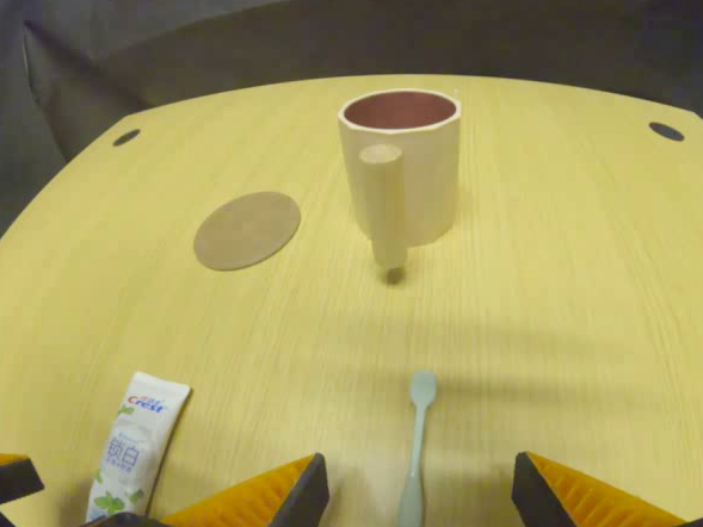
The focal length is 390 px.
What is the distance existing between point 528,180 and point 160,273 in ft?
1.063

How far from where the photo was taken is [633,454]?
143 mm

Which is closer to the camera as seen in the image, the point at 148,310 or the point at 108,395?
the point at 108,395

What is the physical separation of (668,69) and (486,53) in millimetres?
295

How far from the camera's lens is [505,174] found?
0.324 m

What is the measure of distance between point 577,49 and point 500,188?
1.259 ft

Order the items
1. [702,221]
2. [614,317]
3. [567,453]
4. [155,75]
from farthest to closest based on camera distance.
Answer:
[155,75] > [702,221] > [614,317] > [567,453]

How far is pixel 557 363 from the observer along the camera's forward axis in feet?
0.632

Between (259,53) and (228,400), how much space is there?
2.059 feet

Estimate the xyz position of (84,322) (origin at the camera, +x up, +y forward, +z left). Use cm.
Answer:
(-4.4, 28.0, 23.6)

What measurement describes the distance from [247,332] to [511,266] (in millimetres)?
180

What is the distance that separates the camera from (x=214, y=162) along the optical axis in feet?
1.371

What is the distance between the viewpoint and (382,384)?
0.669ft

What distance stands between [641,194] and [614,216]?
6.0 centimetres

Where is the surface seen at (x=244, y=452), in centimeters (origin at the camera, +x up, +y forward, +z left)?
(-11.2, 18.6, 6.3)

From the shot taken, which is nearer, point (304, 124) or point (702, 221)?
point (702, 221)

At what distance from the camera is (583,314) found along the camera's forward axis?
0.695ft

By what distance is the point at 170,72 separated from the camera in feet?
2.061

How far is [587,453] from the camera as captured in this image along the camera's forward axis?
0.495 feet

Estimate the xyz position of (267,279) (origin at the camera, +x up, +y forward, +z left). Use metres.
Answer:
(-0.011, 0.275, 0.059)

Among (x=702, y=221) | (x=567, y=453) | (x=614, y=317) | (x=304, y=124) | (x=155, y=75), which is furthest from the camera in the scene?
(x=155, y=75)

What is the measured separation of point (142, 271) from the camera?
1.015ft

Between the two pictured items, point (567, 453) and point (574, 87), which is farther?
point (574, 87)
